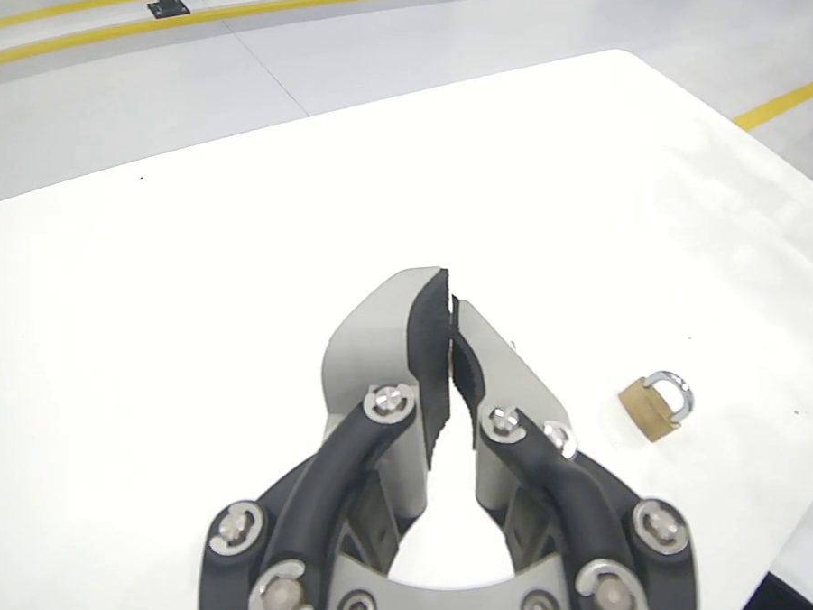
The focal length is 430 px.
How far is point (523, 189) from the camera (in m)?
0.480
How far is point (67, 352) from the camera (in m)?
0.295
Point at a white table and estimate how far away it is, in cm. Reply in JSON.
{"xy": [189, 263], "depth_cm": 35.3}
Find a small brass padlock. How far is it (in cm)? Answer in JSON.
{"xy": [655, 407], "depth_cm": 32.3}
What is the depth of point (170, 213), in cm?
37.7
